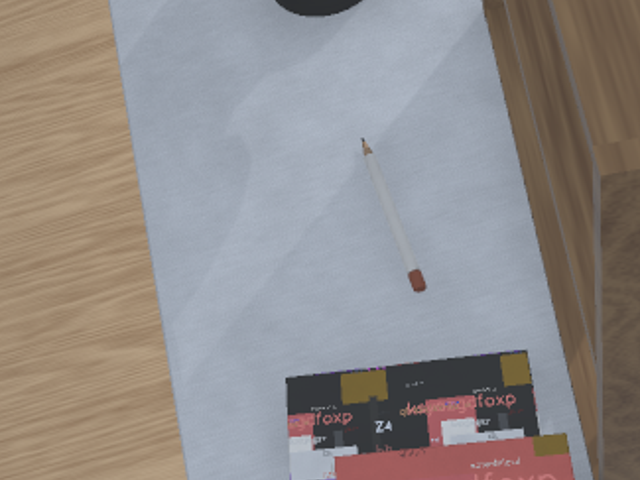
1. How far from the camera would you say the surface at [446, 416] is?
811 mm.
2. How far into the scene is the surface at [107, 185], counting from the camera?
2103 mm.
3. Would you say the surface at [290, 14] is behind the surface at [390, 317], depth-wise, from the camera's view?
Yes.
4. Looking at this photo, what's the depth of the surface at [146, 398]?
1877 mm.
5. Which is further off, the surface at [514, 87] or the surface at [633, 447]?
The surface at [514, 87].
